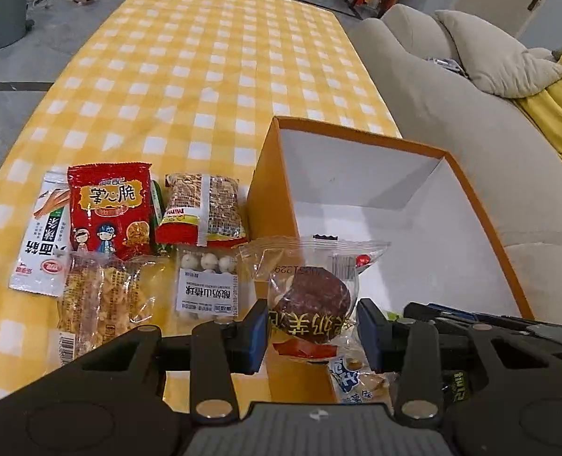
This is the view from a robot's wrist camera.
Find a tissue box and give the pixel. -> Not in frame.
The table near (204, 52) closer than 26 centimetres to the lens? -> No.
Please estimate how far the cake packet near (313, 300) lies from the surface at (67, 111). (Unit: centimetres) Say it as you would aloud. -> Forty-three centimetres.
